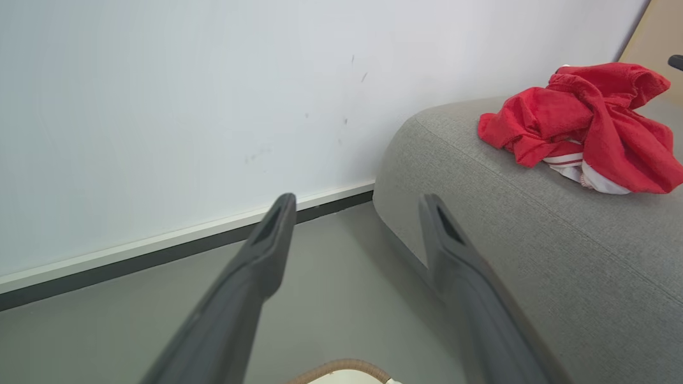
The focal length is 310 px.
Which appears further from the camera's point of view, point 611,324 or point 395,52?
point 395,52

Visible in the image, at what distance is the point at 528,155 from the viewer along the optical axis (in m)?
0.412

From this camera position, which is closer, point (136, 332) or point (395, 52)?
point (136, 332)

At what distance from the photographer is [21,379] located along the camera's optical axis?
419mm

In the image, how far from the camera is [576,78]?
1.267ft

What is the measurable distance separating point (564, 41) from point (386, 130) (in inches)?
27.52

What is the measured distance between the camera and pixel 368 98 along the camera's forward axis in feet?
2.171

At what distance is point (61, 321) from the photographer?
1.623 feet

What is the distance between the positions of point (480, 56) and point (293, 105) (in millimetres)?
516

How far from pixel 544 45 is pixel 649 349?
0.882m

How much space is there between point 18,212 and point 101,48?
27.3 cm

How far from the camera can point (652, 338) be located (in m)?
0.302

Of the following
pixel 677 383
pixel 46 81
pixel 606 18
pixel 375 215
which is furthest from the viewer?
pixel 606 18

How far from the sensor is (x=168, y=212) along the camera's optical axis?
0.568 meters

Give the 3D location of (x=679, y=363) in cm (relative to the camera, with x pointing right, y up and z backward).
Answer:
(36.1, -18.4, -28.8)

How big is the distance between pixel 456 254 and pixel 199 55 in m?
0.488

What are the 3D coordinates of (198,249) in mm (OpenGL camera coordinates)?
(-295, -118, -642)

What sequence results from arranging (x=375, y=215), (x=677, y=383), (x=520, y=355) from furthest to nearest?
(x=375, y=215)
(x=677, y=383)
(x=520, y=355)

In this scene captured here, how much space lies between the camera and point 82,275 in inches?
21.30

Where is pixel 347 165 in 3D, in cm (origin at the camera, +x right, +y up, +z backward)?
(1.5, 6.3, -74.0)

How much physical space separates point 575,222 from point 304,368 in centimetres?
45.7

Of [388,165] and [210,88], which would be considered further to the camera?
[388,165]

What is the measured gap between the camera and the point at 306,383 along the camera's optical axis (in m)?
0.373
